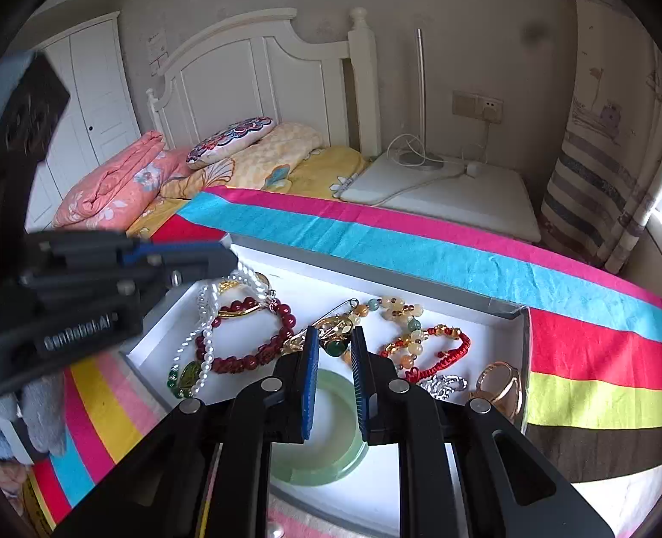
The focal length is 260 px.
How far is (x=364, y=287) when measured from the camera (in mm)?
218

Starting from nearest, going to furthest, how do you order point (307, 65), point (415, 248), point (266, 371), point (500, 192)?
1. point (266, 371)
2. point (415, 248)
3. point (500, 192)
4. point (307, 65)

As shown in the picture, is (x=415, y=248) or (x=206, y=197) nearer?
(x=415, y=248)

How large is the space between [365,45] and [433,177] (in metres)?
0.510

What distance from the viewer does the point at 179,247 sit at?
0.117 m

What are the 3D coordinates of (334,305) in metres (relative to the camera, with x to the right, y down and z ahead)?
(0.003, 0.030, 0.216)

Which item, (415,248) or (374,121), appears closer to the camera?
(415,248)

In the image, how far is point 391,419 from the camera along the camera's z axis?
0.068 meters

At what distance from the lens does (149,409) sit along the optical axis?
0.158 meters

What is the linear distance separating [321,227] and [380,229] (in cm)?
6.9

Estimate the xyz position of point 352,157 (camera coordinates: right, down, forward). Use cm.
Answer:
(7.5, -39.2, 86.5)

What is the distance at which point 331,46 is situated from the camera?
2.239 ft

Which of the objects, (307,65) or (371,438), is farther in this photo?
(307,65)

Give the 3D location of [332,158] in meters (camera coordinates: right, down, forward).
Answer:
(0.006, -0.386, 0.861)

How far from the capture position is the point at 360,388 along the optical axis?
0.082 meters

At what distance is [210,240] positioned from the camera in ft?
1.059

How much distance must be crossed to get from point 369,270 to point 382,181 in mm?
561

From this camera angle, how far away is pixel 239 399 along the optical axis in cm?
6.9

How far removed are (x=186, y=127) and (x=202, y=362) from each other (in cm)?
161.6

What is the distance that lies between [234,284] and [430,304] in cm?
17.6

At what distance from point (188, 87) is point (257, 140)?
765 millimetres

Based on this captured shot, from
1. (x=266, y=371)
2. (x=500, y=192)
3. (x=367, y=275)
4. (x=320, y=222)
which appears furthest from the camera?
(x=500, y=192)

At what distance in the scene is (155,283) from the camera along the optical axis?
9.5cm
